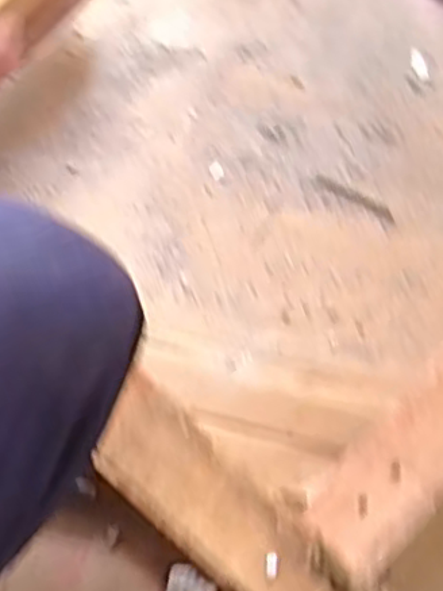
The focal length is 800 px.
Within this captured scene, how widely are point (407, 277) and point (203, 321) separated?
0.174 m

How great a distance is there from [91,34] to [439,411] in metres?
0.469

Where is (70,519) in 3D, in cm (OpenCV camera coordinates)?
(-11.2, 16.7, 58.1)

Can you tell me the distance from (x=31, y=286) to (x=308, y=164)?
43.7 cm

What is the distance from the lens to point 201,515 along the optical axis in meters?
0.452

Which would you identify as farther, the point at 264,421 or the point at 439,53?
the point at 439,53

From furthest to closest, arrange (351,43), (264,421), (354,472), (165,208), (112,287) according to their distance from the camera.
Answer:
1. (351,43)
2. (165,208)
3. (264,421)
4. (354,472)
5. (112,287)

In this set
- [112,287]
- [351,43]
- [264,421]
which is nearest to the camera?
[112,287]

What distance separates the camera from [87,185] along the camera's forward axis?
70.0 cm

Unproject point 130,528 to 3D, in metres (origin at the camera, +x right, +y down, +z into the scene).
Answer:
(-0.068, 0.174, 0.585)

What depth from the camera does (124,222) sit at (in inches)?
26.85

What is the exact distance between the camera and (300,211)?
27.33 inches

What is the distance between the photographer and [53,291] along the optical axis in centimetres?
32.2

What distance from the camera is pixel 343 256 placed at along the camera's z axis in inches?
26.76

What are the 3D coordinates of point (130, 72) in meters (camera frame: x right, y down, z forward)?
(-0.084, -0.204, 0.742)

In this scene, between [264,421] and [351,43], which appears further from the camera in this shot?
[351,43]

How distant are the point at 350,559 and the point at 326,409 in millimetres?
172

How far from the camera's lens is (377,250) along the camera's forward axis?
2.241ft

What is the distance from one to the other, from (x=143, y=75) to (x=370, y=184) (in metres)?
0.229

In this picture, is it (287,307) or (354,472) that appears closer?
(354,472)

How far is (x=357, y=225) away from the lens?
2.271 feet

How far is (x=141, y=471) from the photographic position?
18.31 inches

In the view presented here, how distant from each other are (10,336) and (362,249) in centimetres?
42.6
